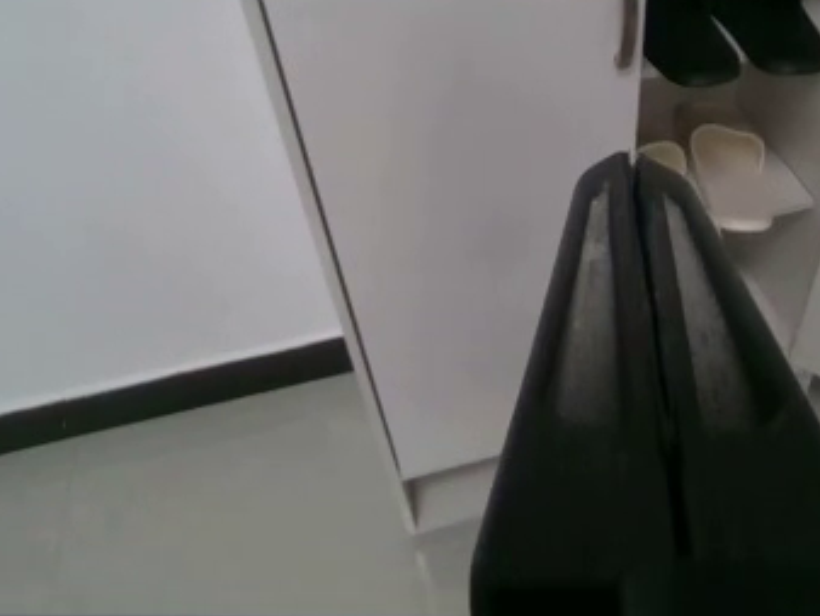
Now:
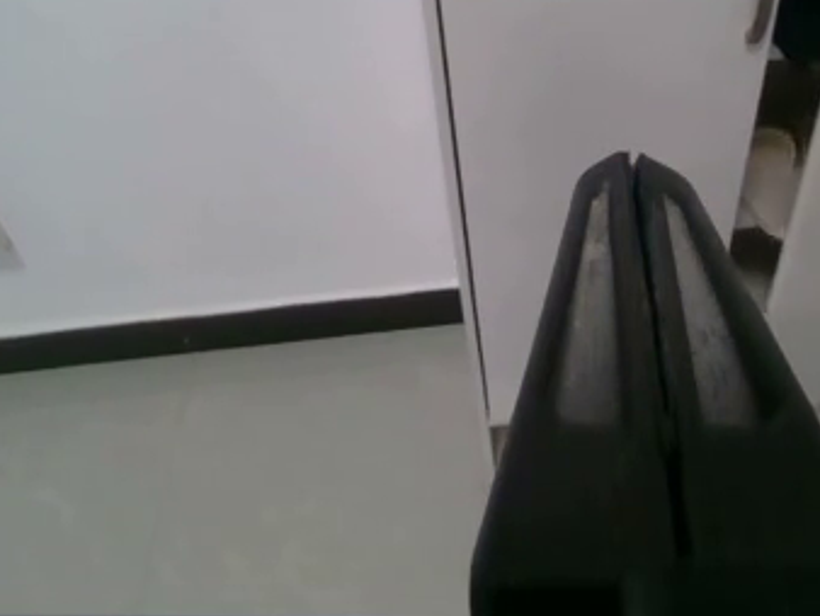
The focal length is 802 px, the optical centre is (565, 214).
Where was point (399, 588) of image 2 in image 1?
out of view
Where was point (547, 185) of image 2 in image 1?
[425, 232]
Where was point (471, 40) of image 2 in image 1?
[319, 91]
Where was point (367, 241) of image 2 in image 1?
[253, 297]
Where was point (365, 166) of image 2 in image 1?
[240, 219]
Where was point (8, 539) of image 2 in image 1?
out of view
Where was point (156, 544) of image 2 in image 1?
out of view
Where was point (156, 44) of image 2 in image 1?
out of view
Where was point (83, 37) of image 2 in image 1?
out of view
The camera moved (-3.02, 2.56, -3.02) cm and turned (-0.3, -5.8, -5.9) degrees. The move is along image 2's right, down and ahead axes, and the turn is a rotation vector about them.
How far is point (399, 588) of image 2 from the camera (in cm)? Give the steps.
Match in image 1: out of view, so can't triangulate
Depth: about 91.8 cm
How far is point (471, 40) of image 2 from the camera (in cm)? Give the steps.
Match in image 1: (319, 91)
Lens distortion: small
With the camera's turn undone = (319, 91) rotated by (0.3, 5.8, 5.9) degrees = (419, 70)
Shift in x = 419 - 471 = -52 px
Pixels from centre = 419 - 565 = -146 px
Depth = (focal length * move right - pixels from centre * move ahead) / shift = (802 * (-3.02) - (-146) * (-3.02)) / (-52) = (-2422.04 - 440.92) / (-52) = -2862.96 / (-52) = 55.1 cm
